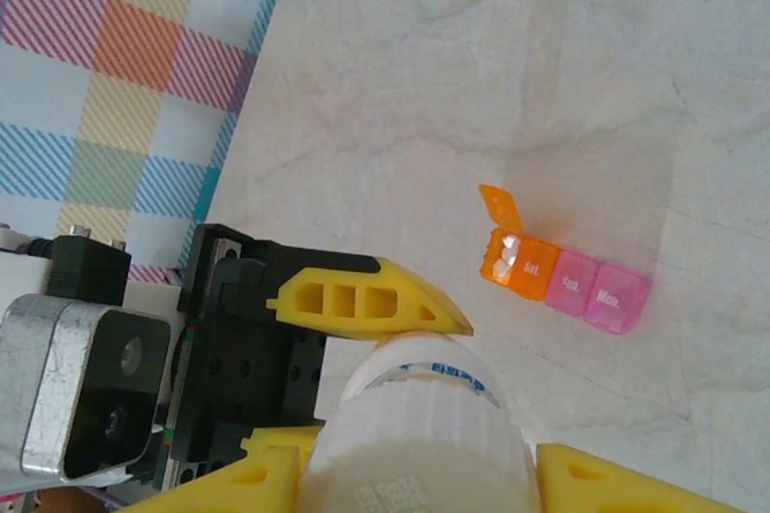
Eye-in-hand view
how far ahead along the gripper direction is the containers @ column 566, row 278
Around 239 mm to go.

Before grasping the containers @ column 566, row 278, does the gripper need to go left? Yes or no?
No.

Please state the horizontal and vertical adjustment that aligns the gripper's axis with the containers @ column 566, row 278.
Move the gripper 102 mm right and 77 mm down.

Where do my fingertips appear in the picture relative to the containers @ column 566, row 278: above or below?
The fingertips appear below the containers @ column 566, row 278 in the picture.

